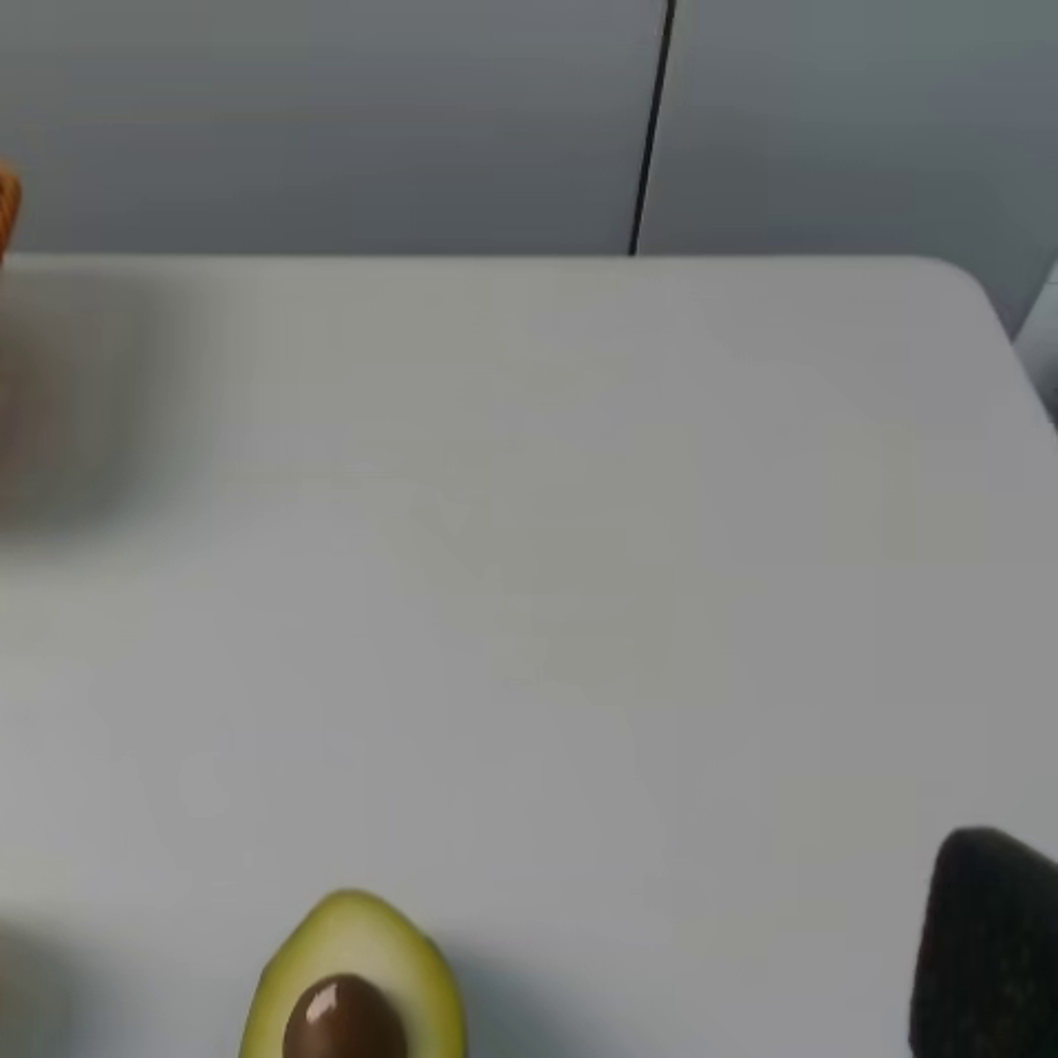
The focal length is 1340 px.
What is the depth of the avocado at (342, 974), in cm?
40.0
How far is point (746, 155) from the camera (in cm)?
72.0
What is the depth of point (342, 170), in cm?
74.0
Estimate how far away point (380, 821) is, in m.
0.454
